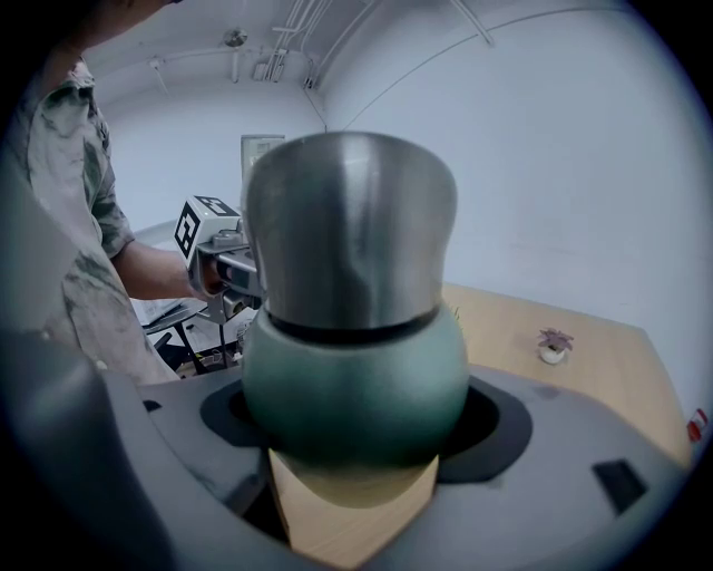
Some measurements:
Camera distance of pixel <484, 149>? (Unit: metres) Answer: Looks like 0.552 m.
Camera distance of pixel <497, 161>? (Unit: metres) Answer: Looks like 0.526 m.
Camera distance of pixel <474, 228>? (Unit: metres) Answer: Looks like 0.725 m.
